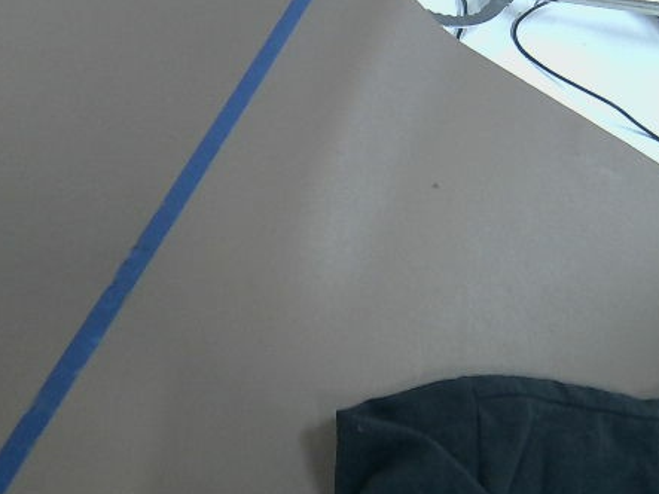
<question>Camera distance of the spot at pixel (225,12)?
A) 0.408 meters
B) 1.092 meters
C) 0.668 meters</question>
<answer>A) 0.408 meters</answer>
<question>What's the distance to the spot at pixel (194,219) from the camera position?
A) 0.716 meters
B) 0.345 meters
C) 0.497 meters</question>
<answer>B) 0.345 meters</answer>
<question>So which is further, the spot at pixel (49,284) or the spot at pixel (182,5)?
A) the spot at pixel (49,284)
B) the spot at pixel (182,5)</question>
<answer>B) the spot at pixel (182,5)</answer>
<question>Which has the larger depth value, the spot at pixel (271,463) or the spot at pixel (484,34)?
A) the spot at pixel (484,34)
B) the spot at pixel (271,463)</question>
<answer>A) the spot at pixel (484,34)</answer>
